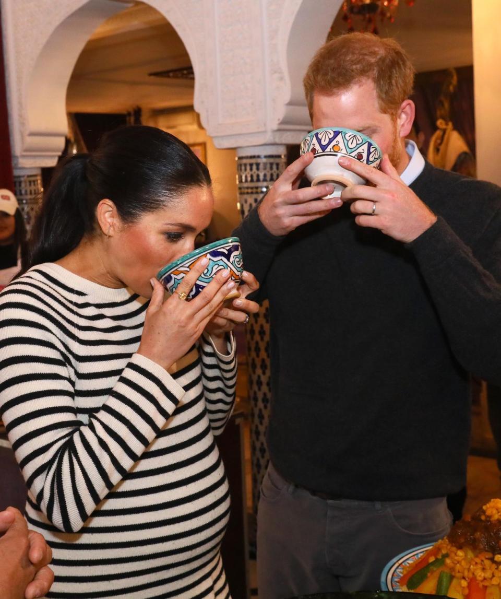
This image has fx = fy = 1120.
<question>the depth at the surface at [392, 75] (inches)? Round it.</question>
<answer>roughly 78 in</answer>
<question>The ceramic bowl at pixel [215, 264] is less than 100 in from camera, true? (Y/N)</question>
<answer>Y</answer>
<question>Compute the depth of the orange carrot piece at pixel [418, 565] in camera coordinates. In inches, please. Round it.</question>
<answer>roughly 66 in</answer>
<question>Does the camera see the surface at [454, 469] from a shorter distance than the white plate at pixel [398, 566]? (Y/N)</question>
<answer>N</answer>
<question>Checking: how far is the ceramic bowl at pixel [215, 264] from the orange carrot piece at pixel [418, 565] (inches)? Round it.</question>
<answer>roughly 22 in</answer>
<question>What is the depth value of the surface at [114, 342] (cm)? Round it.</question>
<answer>roughly 187 cm</answer>
